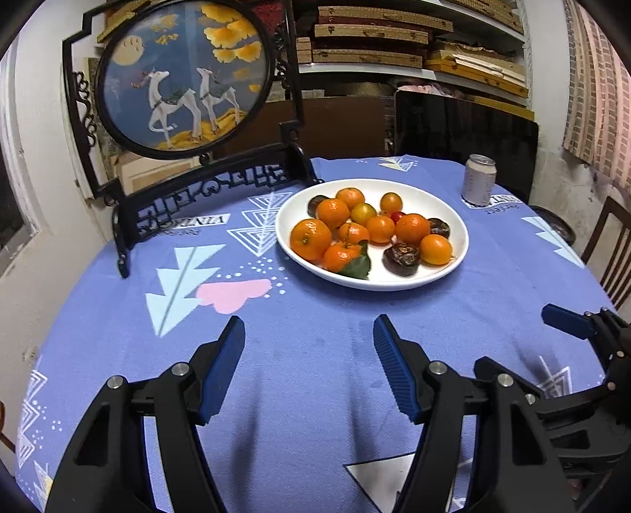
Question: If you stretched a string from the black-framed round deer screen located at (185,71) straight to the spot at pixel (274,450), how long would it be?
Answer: Around 18.9 inches

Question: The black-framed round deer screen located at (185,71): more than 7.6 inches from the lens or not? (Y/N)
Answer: Y

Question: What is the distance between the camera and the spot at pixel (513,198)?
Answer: Around 16.1 inches

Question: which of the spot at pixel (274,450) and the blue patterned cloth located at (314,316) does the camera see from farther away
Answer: The blue patterned cloth located at (314,316)

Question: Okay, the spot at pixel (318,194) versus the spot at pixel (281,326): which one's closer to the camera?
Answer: The spot at pixel (281,326)

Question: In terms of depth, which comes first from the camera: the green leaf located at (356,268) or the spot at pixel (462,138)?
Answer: The green leaf located at (356,268)

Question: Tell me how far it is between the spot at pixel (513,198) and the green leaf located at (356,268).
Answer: Around 18.2 inches

